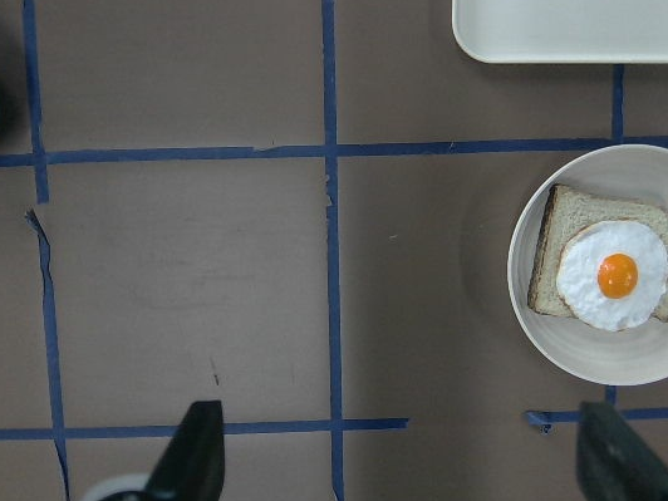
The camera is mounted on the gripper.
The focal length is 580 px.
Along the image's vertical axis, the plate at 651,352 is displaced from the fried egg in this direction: down.
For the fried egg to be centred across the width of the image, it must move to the left.
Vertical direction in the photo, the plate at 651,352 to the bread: up.
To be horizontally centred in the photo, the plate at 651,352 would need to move left.
